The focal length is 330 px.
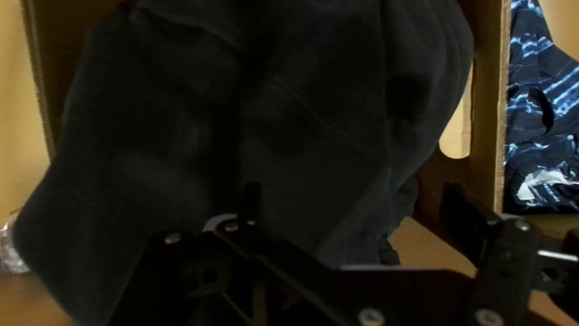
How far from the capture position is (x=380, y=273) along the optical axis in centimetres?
9.6

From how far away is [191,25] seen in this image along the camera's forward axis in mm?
214

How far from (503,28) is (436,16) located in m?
0.07

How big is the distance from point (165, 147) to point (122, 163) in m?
0.03

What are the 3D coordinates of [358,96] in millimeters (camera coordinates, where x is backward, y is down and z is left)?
(-196, -40, -40)

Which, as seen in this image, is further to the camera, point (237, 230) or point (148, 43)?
point (148, 43)

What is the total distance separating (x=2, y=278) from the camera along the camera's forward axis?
44.6 centimetres

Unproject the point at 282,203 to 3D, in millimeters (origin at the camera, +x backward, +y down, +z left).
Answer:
(-184, 22, 5)

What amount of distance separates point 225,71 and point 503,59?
230mm

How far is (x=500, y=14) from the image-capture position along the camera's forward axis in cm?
27.2

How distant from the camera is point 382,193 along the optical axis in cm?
20.4

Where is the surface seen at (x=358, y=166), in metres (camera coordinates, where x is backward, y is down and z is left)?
(-0.194, 0.001, -0.039)

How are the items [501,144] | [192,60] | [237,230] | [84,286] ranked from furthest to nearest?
1. [501,144]
2. [192,60]
3. [84,286]
4. [237,230]

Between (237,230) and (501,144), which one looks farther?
(501,144)

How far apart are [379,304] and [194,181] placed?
14.0 centimetres

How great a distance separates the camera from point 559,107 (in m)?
0.57

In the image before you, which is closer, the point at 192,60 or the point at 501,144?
the point at 192,60

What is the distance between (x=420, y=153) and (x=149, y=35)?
8.47 inches

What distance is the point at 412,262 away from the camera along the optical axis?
13.01 inches

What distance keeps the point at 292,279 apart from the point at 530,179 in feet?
2.12

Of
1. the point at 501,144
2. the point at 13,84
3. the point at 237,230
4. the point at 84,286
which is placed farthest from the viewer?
the point at 13,84

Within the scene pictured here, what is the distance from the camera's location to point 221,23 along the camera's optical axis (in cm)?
20.9

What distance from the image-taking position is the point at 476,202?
0.14 m
